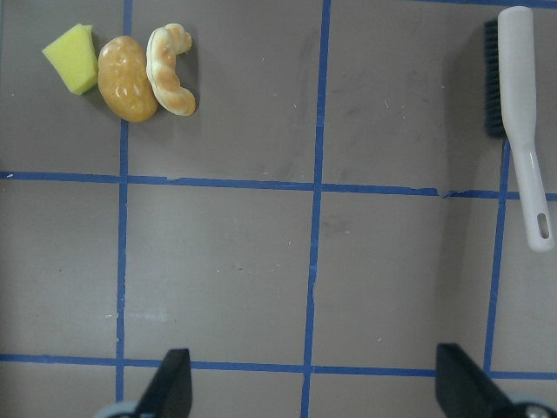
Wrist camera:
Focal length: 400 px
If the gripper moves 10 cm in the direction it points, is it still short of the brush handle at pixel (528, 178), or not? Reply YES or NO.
YES
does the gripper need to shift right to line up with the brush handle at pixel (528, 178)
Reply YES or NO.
YES
